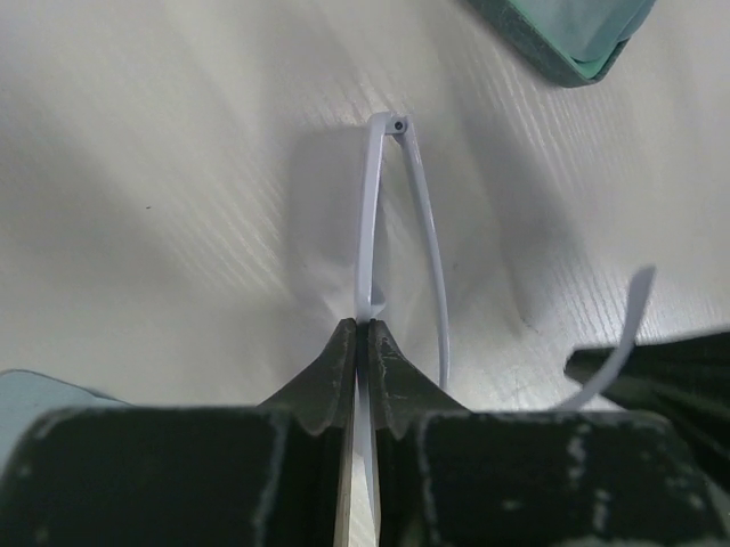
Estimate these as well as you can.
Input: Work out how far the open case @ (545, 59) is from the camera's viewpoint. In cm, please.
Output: About 16.9 cm.
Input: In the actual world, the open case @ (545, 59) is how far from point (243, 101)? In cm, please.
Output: About 11.4 cm.
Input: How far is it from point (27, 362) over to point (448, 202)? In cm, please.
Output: About 16.0 cm.
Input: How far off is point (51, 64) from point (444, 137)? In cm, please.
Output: About 13.0 cm.
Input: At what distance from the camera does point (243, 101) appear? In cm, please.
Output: About 14.8 cm.
